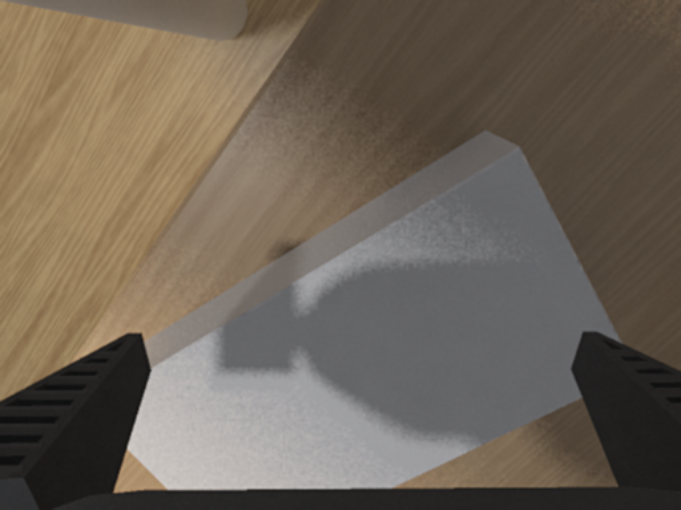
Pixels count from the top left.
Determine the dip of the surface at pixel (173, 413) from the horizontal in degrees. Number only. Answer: 0
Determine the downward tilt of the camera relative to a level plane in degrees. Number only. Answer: 69
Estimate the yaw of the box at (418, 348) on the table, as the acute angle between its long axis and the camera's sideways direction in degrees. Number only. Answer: 33
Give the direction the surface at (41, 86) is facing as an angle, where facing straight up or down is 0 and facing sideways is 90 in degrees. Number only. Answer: 0
